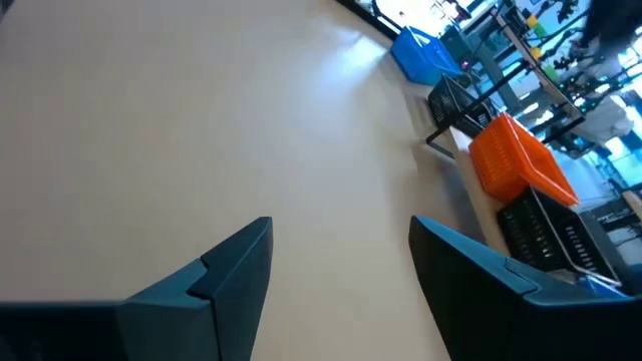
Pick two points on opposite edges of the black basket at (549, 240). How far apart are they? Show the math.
Actual size ≈ 17.0 cm
Opposite edges: (503, 210), (617, 278)
Apparent size = sqrt((617 - 503)^2 + (278 - 210)^2) = 133 px
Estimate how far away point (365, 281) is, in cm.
30.3
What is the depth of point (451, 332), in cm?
8.2
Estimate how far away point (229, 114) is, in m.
0.308
